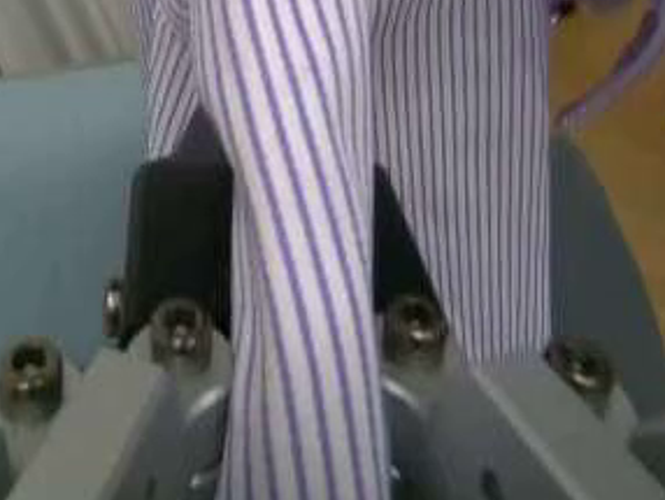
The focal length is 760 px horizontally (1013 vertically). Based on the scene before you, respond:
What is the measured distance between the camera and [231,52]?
10.6cm

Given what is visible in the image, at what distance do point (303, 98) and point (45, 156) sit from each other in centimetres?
62.0

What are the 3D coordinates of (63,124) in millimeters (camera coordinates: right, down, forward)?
(-246, -85, 657)

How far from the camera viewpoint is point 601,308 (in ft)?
2.52

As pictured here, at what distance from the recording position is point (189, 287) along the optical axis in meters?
0.10

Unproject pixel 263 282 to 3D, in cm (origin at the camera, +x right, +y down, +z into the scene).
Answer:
(-0.9, 0.3, 10.0)

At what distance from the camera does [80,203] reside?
71.6 centimetres

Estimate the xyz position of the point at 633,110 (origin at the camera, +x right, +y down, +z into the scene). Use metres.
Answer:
(0.443, -0.162, 1.238)

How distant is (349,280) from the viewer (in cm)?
10.1

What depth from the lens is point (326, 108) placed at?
105mm

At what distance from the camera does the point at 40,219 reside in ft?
2.32

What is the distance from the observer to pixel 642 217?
1176mm

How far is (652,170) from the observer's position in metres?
1.20
